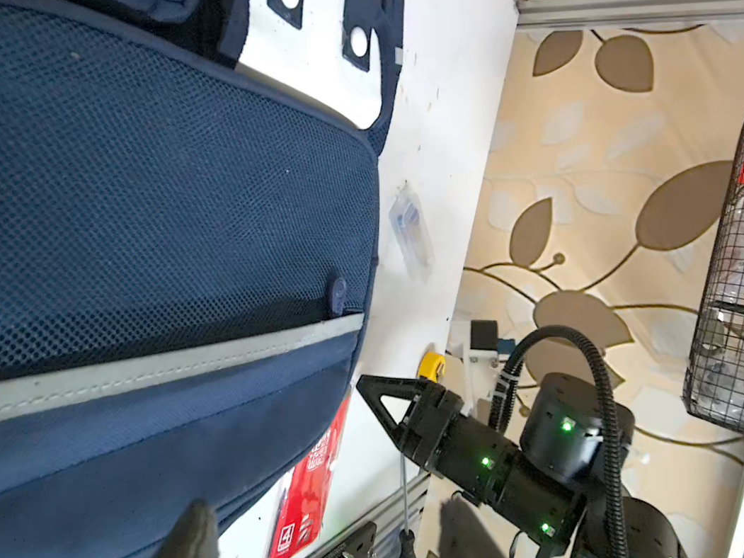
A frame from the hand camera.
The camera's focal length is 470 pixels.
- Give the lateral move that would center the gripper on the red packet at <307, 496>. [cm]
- Left: 2.2 centimetres
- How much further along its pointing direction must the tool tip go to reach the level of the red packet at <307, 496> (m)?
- 0.268 metres
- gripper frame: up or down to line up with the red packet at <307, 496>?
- Down
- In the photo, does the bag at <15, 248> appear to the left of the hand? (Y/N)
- Y
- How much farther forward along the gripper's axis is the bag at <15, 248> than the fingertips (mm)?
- 55 millimetres
